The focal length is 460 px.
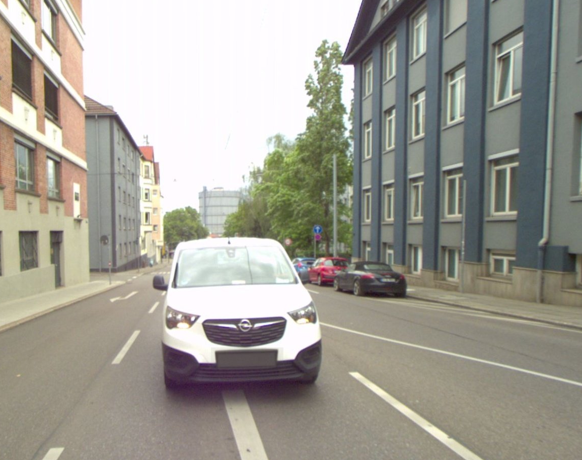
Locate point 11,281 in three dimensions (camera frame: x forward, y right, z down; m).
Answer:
(14.53, -9.91, 1.76)

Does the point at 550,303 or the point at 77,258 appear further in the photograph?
the point at 77,258

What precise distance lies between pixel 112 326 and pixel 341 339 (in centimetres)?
542

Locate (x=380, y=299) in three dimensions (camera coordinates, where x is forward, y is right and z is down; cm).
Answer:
(1813, 304, 263)

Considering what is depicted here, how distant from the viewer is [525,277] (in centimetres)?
1616

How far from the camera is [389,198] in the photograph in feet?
88.5

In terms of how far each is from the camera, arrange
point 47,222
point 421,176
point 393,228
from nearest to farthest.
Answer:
point 47,222 → point 421,176 → point 393,228

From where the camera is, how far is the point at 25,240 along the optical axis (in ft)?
53.6

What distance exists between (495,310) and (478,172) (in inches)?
229

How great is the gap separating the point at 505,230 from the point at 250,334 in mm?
14809

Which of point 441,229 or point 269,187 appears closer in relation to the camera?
point 441,229

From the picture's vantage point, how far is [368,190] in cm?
2978

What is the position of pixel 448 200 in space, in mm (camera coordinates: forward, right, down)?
(21121, 6114, -1129)

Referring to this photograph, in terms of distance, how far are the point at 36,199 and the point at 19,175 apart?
1609mm

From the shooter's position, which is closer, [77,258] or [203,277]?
[203,277]

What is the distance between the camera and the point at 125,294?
20.1 metres

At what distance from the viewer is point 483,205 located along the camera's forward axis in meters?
18.5

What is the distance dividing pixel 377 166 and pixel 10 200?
19.3 metres

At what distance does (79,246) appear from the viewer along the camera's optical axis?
24.4 meters

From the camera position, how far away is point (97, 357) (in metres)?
7.26

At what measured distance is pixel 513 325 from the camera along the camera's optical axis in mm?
12400

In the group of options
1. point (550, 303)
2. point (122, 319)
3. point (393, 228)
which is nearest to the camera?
point (122, 319)

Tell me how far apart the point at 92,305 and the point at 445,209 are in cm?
1490
